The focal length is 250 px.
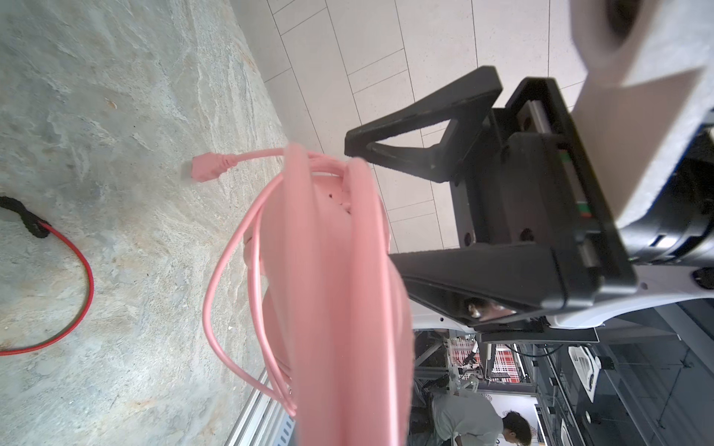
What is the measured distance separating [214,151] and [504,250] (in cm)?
43.8

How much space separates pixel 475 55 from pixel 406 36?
145 millimetres

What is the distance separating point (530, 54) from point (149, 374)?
777mm

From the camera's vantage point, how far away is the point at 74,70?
263 millimetres

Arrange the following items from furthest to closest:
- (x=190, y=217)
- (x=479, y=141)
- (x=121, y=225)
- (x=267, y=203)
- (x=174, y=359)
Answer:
(x=190, y=217)
(x=174, y=359)
(x=121, y=225)
(x=479, y=141)
(x=267, y=203)

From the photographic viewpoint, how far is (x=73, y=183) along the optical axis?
248mm

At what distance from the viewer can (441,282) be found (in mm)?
97

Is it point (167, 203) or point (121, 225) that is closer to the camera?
point (121, 225)

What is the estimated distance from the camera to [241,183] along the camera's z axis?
45.2 cm

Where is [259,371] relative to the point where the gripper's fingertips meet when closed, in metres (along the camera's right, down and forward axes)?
(-0.143, 0.160, 0.327)

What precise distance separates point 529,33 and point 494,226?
0.554 metres

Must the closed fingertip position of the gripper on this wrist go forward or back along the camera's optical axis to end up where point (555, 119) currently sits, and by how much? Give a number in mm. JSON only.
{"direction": "forward", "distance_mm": 19}

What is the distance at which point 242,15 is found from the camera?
22.29 inches

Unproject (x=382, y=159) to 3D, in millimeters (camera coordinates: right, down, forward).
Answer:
(23, -45, 154)

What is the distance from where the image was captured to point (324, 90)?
0.608m

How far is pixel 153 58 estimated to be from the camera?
0.340m

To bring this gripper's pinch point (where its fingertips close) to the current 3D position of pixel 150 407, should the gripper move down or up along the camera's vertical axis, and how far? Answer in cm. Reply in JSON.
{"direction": "down", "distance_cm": 12.6}

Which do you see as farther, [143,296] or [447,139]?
[143,296]

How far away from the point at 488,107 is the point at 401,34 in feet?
1.700

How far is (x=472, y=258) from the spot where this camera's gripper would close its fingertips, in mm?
66

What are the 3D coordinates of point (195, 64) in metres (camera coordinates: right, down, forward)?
(-0.240, -0.260, 0.401)

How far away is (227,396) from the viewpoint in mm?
364

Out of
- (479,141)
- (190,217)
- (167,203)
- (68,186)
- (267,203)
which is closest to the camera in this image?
(267,203)

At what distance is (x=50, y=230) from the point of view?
22.6 cm

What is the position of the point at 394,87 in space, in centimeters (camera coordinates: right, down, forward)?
(11.4, -31.8, 56.8)

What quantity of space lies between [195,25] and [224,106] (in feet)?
0.392

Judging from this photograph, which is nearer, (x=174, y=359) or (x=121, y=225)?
(x=121, y=225)
